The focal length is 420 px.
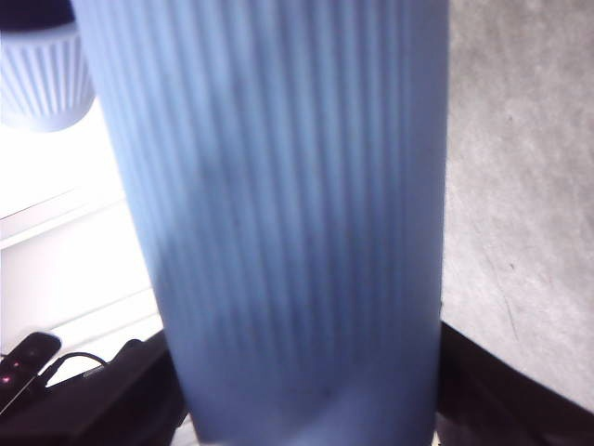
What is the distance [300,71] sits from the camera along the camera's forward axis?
0.191 feet

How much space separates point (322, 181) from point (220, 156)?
0.052ft

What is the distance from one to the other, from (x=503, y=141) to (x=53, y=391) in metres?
0.341

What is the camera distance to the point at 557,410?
0.073 metres

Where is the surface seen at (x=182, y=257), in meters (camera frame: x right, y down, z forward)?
(-0.021, 0.006, 0.072)

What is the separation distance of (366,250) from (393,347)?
0.072 ft

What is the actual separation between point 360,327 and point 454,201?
322mm

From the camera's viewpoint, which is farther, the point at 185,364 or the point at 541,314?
the point at 541,314

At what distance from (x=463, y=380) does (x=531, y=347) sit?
0.986ft

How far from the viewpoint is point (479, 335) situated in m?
0.452

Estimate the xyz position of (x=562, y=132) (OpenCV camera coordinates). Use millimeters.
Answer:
(129, -45, 211)

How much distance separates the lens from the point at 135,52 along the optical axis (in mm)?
61

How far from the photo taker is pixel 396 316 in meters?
0.077

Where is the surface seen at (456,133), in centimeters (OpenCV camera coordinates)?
(11.4, -6.7, 31.8)

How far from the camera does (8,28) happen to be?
6.34 inches

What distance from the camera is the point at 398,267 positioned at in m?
0.074

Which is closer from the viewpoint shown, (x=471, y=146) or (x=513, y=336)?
(x=471, y=146)

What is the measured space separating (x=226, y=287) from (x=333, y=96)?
0.036 metres

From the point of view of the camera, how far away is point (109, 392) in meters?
0.080

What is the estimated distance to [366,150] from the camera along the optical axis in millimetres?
64

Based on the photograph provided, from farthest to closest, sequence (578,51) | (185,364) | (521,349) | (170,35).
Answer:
(521,349) > (578,51) > (185,364) > (170,35)

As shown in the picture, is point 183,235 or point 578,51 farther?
point 578,51

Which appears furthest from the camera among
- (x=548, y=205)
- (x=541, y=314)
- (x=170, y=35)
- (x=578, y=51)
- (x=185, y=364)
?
(x=541, y=314)
